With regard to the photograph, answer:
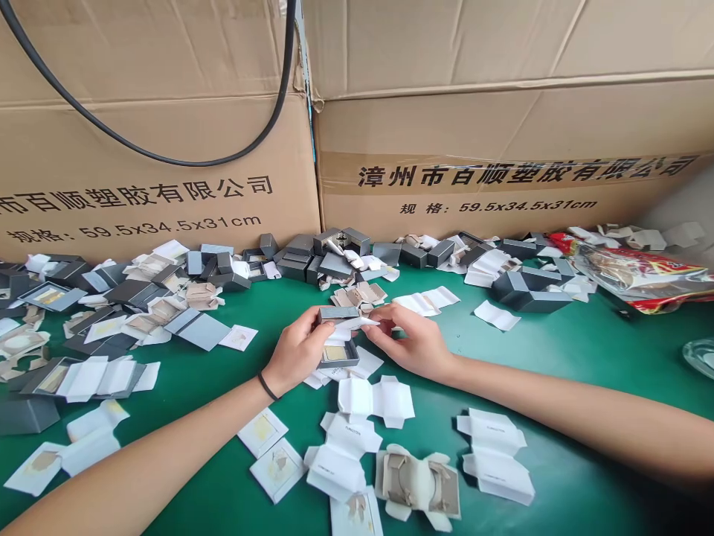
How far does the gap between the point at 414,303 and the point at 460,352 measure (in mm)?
102

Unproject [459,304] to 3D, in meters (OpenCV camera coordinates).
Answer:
(0.157, 0.076, 0.393)

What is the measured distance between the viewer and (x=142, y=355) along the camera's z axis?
0.291m

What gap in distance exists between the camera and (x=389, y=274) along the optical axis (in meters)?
0.412

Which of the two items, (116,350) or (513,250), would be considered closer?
(116,350)

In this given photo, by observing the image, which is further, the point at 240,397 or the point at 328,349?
the point at 328,349

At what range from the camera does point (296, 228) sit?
1.397 ft

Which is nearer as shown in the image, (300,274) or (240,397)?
(240,397)

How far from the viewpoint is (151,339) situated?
299 millimetres

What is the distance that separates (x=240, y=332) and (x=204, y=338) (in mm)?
46

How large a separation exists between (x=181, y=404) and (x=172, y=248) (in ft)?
0.968

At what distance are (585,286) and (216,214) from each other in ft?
2.025

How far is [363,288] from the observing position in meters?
0.393

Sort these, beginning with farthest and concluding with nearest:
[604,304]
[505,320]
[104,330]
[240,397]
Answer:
[604,304] > [505,320] > [104,330] > [240,397]

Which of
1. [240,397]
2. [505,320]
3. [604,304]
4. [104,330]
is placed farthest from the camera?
[604,304]

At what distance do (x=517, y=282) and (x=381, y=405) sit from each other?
29.3 cm

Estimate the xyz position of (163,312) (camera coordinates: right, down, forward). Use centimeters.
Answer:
(-27.9, 8.5, 30.9)

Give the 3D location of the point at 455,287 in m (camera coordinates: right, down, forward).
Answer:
(0.168, 0.045, 0.438)

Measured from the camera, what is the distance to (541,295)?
1.199ft

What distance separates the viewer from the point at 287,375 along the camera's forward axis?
0.769 feet

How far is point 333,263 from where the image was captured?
37.6 centimetres

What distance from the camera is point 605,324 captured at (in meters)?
0.387

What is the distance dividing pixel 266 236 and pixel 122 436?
375mm
